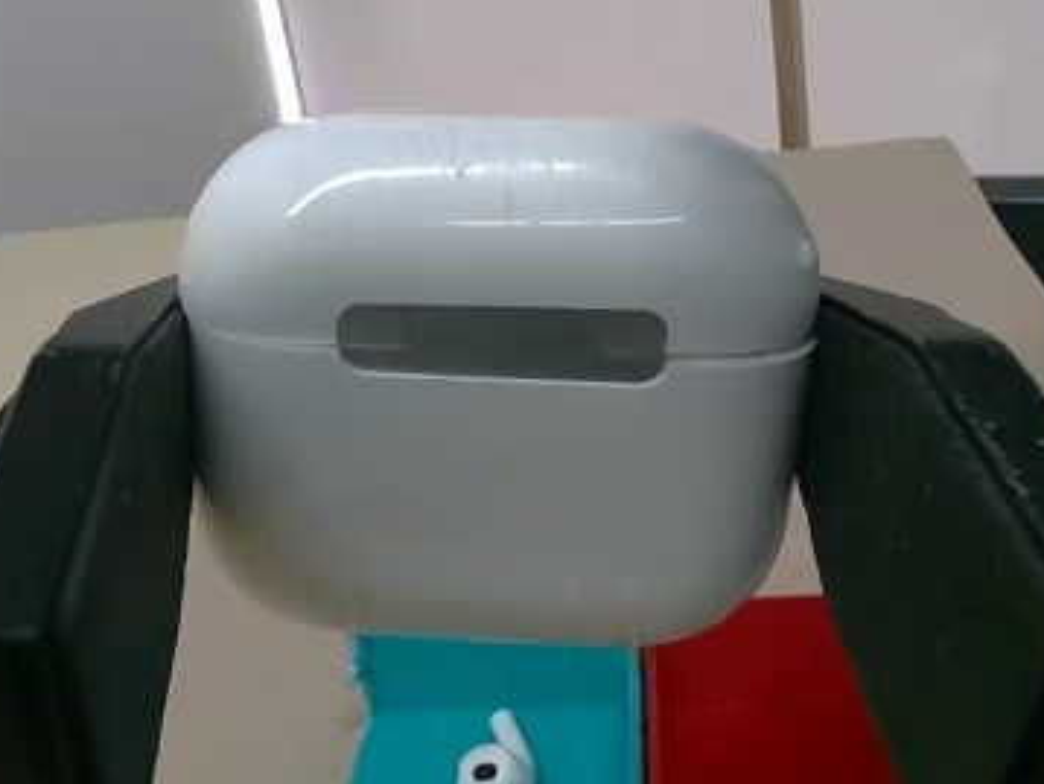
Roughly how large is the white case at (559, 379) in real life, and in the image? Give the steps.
Real size ≈ 4.6 cm
Edges: (196, 367), (799, 388)
Size in pixels = sqrt((799 - 196)^2 + (388 - 367)^2) = 603 px
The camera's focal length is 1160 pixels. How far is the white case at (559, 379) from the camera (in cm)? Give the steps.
Distance = focal length * real size / size in pixels = 1160 * 4.6 / 603 = 8.8 cm
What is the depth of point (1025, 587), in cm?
6.1
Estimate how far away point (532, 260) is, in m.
0.08
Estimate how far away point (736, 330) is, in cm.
8.4
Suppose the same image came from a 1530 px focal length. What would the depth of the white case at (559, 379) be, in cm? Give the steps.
Distance = focal length * real size / size in pixels = 1530 * 4.6 / 603 = 11.7 cm
